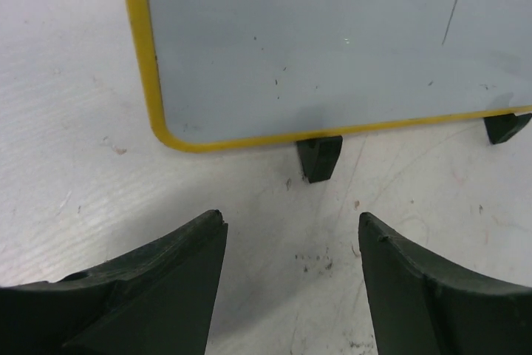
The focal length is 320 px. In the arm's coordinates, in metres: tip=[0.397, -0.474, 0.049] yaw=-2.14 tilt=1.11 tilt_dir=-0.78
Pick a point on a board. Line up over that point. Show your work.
Board: pixel (268, 72)
Where the gripper would land: (271, 220)
Gap right in the picture: about -0.021 m
Gap up in the picture: about 0.053 m
Picture right, in the arm's axes = (cos(yaw), sin(yaw)) = (cos(-2.14), sin(-2.14)) = (-0.539, -0.842)
Picture up, in the arm's axes = (-sin(yaw), cos(yaw)) = (0.842, -0.539)
Move = gap right * picture right + gap up * picture up = -0.021 * (-0.539, -0.842) + 0.053 * (0.842, -0.539) = (0.056, -0.011) m
New position = tip + move = (0.397, -0.474) + (0.056, -0.011) = (0.453, -0.485) m
Distance to move = sqrt(0.056^2 + (-0.011)^2) = 0.057 m
Lined up to begin with (within 0.02 m)? 0.057 >= 0.02, so no
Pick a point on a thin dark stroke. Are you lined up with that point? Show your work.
Thin dark stroke: pixel (444, 38)
Where the gripper would land: (271, 220)
Gap right in the picture: about 0.054 m
Gap up in the picture: about 0.077 m
Picture right, in the arm's axes = (cos(yaw), sin(yaw)) = (cos(-2.14), sin(-2.14)) = (-0.539, -0.842)
Picture up, in the arm's axes = (-sin(yaw), cos(yaw)) = (0.842, -0.539)
Move = gap right * picture right + gap up * picture up = 0.054 * (-0.539, -0.842) + 0.077 * (0.842, -0.539) = (0.036, -0.087) m
New position = tip + move = (0.397, -0.474) + (0.036, -0.087) = (0.433, -0.561) m
Distance to move = sqrt(0.036^2 + (-0.087)^2) = 0.094 m
Lined up (within 0.02 m)? 0.094 >= 0.02, so no
